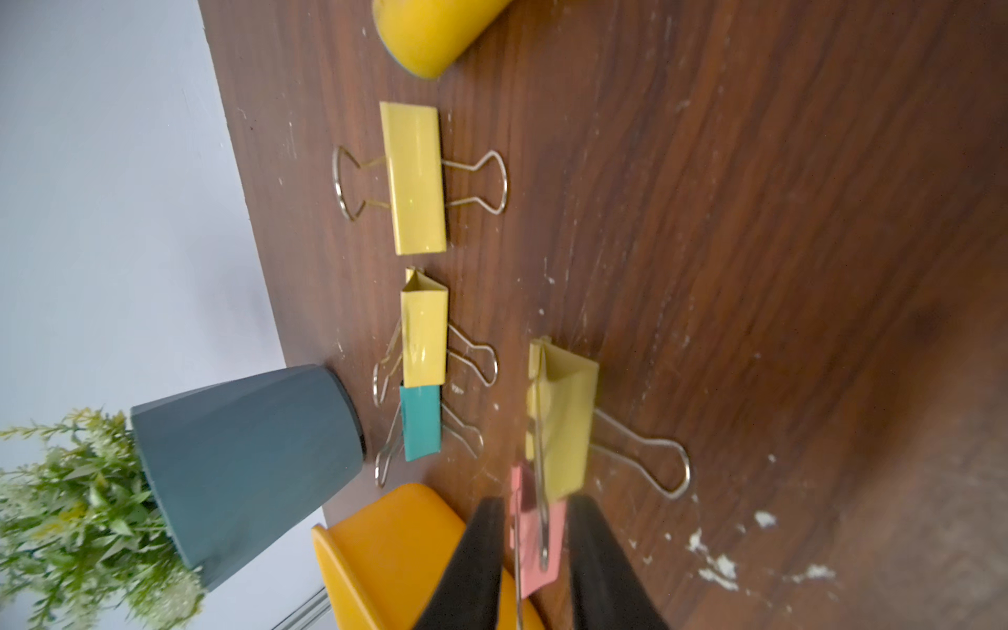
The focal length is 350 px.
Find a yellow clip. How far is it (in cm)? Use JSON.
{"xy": [562, 373], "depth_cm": 11.6}
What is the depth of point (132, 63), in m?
0.287
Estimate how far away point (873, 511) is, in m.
0.078
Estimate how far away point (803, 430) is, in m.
0.084
